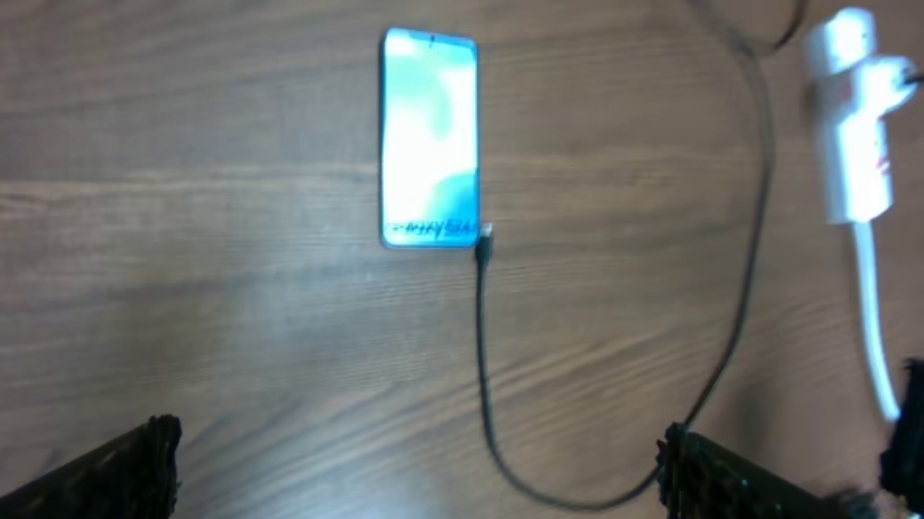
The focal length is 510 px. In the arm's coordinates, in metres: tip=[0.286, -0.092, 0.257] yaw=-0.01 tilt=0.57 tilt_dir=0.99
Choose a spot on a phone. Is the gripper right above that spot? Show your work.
Phone: pixel (430, 147)
Going straight down, the gripper lands at: (295, 327)
Offset right in the picture ~ 0.095 m
Offset up in the picture ~ 0.133 m
Picture right, in the arm's axes = (cos(yaw), sin(yaw)) = (cos(-0.01), sin(-0.01)) = (1.000, -0.010)
Picture up, in the arm's axes = (-sin(yaw), cos(yaw)) = (0.010, 1.000)
Move = offset right * picture right + offset up * picture up = 0.095 * (1.000, -0.010) + 0.133 * (0.010, 1.000) = (0.096, 0.132) m
Goal = tip + move = (0.286, -0.092) + (0.096, 0.132) = (0.382, 0.040) m
Distance to move = sqrt(0.096**2 + 0.132**2) = 0.163 m
Lined up (within 0.02 m)? 0.163 >= 0.02, so no
